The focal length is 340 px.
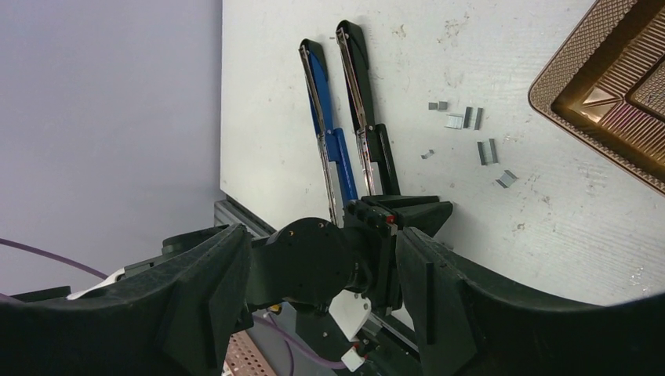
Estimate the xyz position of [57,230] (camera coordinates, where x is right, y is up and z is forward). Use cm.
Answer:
(-55.7, -8.8, 68.8)

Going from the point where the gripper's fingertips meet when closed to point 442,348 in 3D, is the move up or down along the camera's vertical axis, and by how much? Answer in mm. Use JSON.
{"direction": "down", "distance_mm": 25}

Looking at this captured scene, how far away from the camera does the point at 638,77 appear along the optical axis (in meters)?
0.235

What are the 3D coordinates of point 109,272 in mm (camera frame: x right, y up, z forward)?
(-507, -197, 774)

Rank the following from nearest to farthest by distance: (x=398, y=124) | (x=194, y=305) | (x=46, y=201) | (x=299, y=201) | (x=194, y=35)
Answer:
(x=194, y=305) < (x=398, y=124) < (x=299, y=201) < (x=46, y=201) < (x=194, y=35)

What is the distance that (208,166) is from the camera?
851mm

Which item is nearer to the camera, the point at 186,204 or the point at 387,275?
the point at 387,275

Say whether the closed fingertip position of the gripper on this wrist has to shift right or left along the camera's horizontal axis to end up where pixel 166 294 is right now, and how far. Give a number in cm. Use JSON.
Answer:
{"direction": "left", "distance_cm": 3.2}

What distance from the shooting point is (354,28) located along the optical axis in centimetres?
42.3

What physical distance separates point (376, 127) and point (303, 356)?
0.458 m

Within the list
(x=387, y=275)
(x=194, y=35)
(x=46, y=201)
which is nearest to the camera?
(x=387, y=275)

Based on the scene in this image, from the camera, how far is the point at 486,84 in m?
0.323

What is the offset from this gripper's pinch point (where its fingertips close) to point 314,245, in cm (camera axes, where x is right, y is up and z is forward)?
(-0.7, -2.0, 7.5)

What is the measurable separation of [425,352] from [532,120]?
0.264 m

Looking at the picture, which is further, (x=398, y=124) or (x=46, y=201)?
(x=46, y=201)

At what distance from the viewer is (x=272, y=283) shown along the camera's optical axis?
0.698 feet

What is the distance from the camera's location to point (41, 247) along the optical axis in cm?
67.8

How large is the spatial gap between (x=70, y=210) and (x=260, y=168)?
1.317ft

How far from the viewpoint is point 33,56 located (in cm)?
59.0

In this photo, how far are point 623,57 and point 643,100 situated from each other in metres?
0.034

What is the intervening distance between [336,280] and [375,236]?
91mm

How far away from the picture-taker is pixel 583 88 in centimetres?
24.8

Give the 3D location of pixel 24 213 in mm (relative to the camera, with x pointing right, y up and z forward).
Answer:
(-586, -50, 645)

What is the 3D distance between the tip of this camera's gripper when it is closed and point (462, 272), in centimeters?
7.1

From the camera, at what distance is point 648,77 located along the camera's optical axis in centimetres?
23.2

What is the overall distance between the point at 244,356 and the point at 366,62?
2.183ft

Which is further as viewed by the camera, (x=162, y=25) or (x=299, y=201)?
(x=162, y=25)
